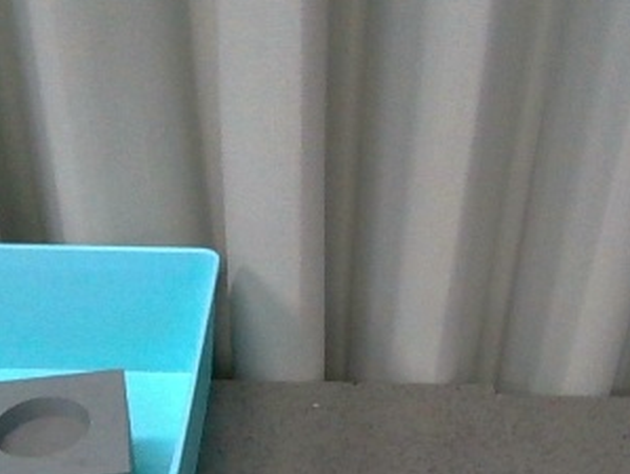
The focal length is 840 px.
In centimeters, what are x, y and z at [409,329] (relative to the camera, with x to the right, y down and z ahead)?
(6.9, 6.8, 60.6)

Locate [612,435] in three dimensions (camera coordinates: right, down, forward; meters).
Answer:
(0.204, 0.136, 0.566)

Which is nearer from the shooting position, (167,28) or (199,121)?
(167,28)

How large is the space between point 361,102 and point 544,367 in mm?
246

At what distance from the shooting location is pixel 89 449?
0.412 m

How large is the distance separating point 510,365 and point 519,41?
9.89 inches

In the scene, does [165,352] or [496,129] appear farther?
[165,352]

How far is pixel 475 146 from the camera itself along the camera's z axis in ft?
1.755

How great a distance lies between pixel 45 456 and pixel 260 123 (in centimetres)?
23.6

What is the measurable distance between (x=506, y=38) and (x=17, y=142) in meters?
0.330

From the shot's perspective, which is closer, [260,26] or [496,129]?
[260,26]

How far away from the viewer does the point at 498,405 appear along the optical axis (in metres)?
0.591

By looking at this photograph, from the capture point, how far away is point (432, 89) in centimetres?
52.7

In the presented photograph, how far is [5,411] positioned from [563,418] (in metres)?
0.371

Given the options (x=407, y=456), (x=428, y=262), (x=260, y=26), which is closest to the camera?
(x=260, y=26)

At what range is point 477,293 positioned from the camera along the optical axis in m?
0.605

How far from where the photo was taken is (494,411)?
1.922 feet

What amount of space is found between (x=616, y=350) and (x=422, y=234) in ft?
0.571

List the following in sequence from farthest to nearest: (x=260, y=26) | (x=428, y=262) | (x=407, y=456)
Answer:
(x=428, y=262) → (x=407, y=456) → (x=260, y=26)

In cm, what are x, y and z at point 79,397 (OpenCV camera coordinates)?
(-13.0, 8.8, 45.2)

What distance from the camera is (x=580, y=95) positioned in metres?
0.552

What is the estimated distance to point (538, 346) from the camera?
0.635 m

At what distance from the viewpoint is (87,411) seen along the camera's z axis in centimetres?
44.1
